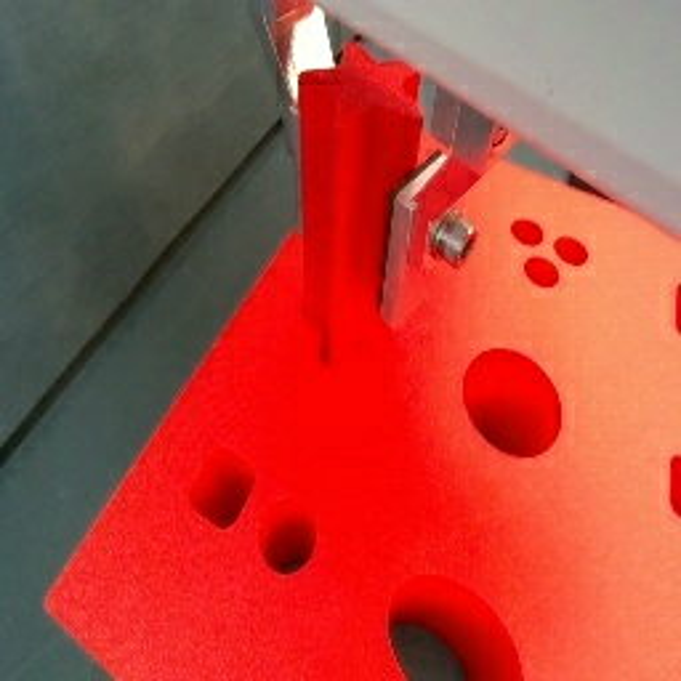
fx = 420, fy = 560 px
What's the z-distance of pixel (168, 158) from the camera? 261 mm
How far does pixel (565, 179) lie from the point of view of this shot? 297 mm
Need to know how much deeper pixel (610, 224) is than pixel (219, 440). 54 mm
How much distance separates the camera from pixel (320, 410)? 148 mm
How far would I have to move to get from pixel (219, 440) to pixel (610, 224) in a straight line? 191 mm
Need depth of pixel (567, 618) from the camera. 116 mm
